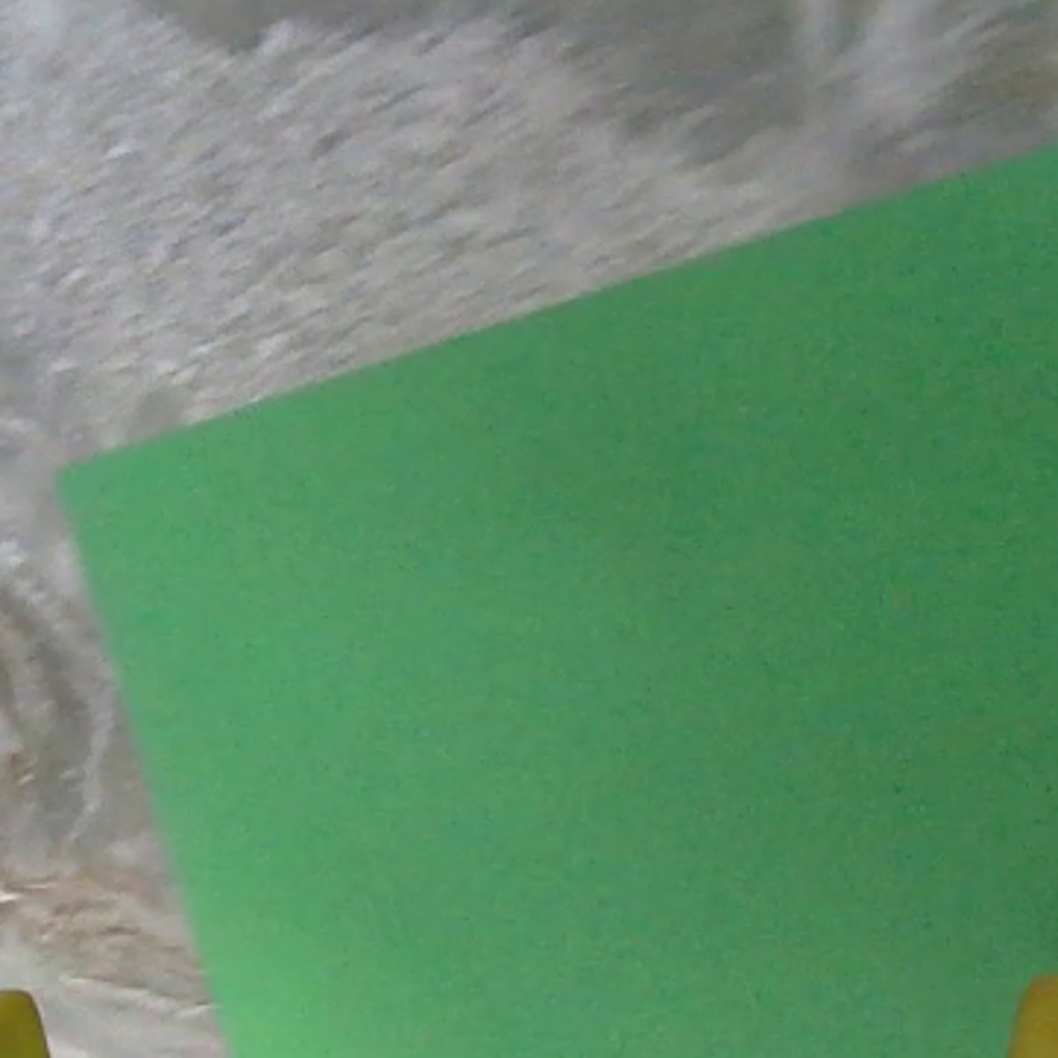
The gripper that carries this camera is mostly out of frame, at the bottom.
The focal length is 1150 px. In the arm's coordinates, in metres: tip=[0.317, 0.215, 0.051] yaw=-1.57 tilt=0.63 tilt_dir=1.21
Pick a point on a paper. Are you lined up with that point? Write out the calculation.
Paper: at (751, 728)
Going straight down, the gripper lands at: (711, 879)
Error right in the image ≈ 0.005 m
Error up in the image ≈ 0.018 m
Image right, in the arm's axes = (cos(yaw), sin(yaw)) = (cos(-1.57), sin(-1.57)) = (0.001, -1.000)
Image up, in the arm's axes = (-sin(yaw), cos(yaw)) = (1.000, 0.001)
Move = error right × image right + error up × image up = 0.005 × (0.001, -1.000) + 0.018 × (1.000, 0.001) = (0.018, -0.005) m
New position = tip + move = (0.317, 0.215) + (0.018, -0.005) = (0.335, 0.210) m
Length of the move = √(0.018² + (-0.005)²) = 0.019 m
Lined up (within 0.02 m)? 0.019 < 0.02, so yes
